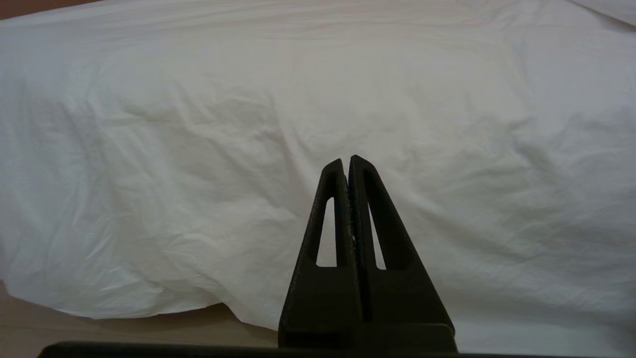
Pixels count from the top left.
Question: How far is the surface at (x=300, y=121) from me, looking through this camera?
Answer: About 0.423 metres.

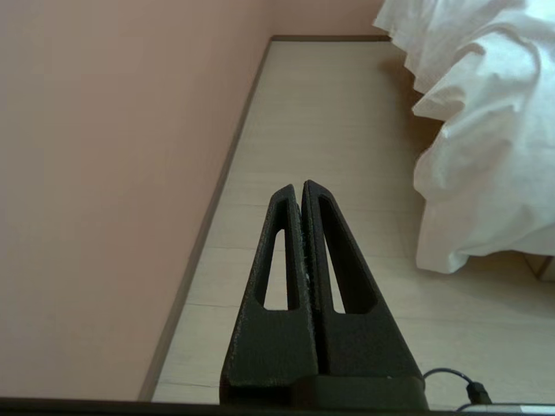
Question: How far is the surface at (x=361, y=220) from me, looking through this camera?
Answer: About 1.139 metres.

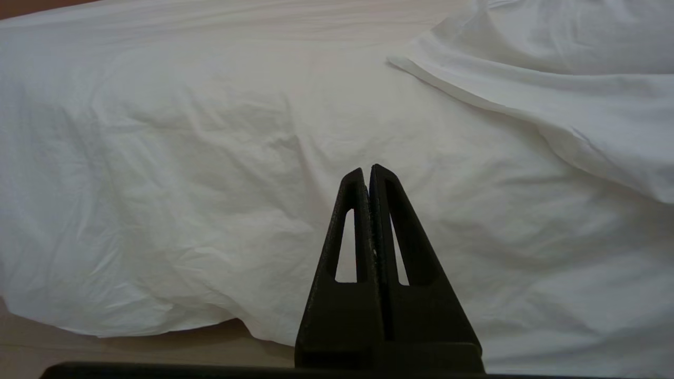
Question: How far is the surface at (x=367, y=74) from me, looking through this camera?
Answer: About 0.443 metres.

